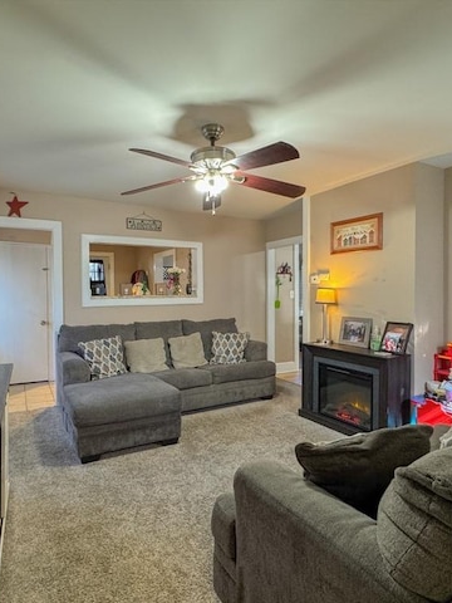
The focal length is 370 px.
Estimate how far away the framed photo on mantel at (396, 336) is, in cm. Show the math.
Edges: (400, 322), (393, 354)
Real size ≈ 29.6 cm
Size in the image = √((400 - 393)² + (354 - 322)²) = 33 px
Depth = focal length · real size / size in the image = 370 · 29.6 / 33 = 331.9 cm
